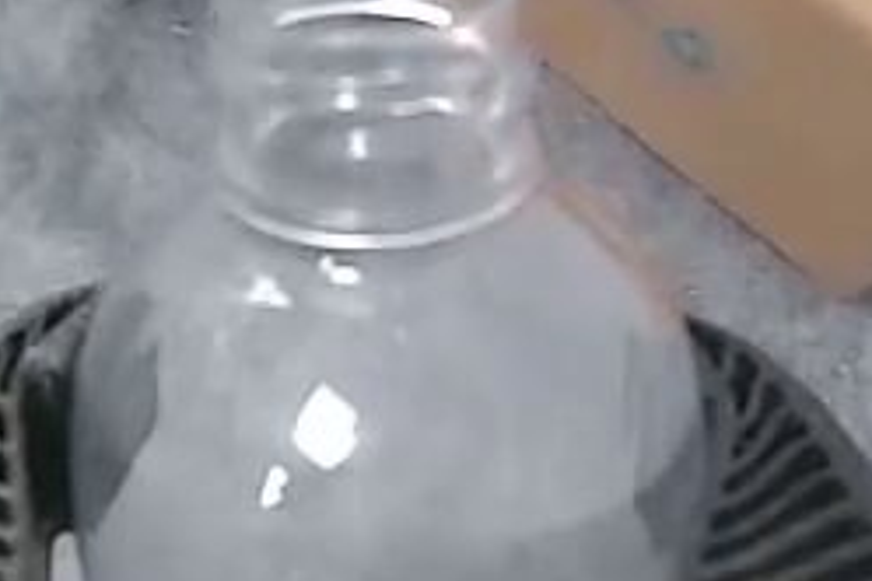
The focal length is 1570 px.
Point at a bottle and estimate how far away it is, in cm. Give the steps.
Location: (386, 414)
Endpoints: (71, 416), (698, 416)
Size in pixels = 698 - 71 = 627 px
True size ≈ 4.6 cm
Distance from the camera = focal length × true size / size in pixels = 1570 × 4.6 / 627 = 11.5 cm
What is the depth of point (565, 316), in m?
0.113
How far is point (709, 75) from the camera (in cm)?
19.9
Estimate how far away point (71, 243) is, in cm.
20.0
